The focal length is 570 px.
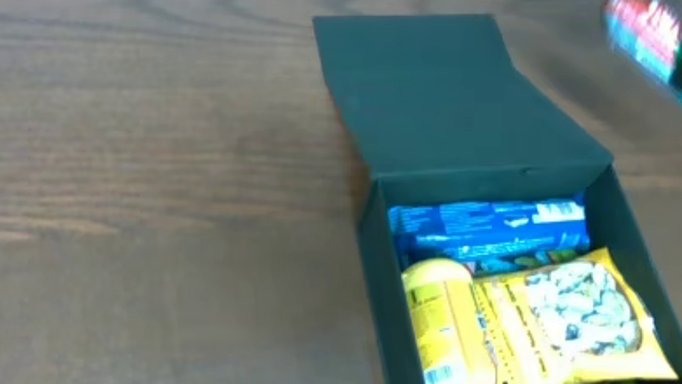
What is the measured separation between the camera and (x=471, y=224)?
435 millimetres

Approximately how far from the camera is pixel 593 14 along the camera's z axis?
64.6 centimetres

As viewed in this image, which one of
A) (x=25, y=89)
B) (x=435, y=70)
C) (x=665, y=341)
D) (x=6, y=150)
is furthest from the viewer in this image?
(x=435, y=70)

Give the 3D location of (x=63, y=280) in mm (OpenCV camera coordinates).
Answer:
(-203, 65, 420)

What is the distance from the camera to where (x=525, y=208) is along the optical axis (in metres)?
0.446

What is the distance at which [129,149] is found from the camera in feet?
1.581

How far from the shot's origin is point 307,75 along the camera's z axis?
0.545 metres

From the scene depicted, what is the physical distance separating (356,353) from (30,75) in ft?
1.206

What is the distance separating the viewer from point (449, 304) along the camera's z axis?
0.371m

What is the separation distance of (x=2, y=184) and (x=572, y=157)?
0.444 m

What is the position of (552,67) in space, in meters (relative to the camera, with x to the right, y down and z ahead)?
(0.224, -0.131, 0.596)

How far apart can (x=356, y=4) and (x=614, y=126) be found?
11.55 inches

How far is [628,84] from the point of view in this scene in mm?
598

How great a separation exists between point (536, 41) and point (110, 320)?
498 mm

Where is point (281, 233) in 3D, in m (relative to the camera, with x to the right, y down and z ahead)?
(-0.047, 0.034, 0.460)

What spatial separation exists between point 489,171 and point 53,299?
33.0cm

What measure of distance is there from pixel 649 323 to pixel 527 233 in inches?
4.31

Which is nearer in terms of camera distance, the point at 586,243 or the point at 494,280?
the point at 494,280

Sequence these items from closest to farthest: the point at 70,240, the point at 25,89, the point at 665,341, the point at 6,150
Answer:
the point at 665,341 < the point at 70,240 < the point at 6,150 < the point at 25,89

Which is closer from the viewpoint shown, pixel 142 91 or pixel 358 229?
pixel 358 229

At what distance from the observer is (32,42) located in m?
0.524

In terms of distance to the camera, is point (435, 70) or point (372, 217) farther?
point (435, 70)

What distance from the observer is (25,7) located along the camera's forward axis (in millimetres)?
543
